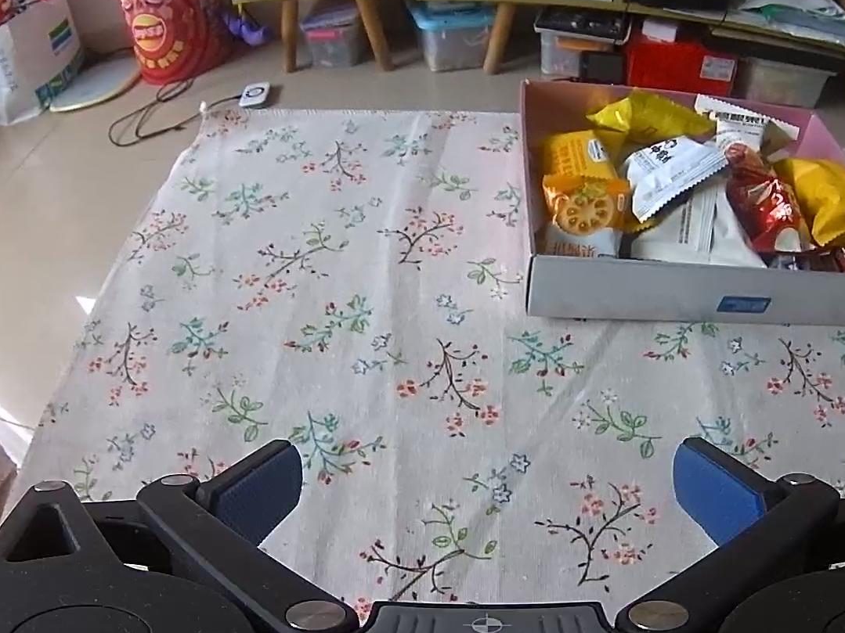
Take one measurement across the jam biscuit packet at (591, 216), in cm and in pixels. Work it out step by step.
Actual span ~ 4.2 cm
Endpoints: (550, 213), (623, 220)
Span in pixels = sqrt((623 - 550)**2 + (220 - 213)**2) = 73 px
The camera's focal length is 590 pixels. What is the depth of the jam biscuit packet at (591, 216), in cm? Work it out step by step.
Depth = focal length * actual span / span in pixels = 590 * 4.2 / 73 = 33.9 cm
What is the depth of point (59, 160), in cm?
103.3
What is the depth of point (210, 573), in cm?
6.7
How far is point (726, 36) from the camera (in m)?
1.016
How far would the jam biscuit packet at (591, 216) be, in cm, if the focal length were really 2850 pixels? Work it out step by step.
Depth = focal length * actual span / span in pixels = 2850 * 4.2 / 73 = 164.0 cm
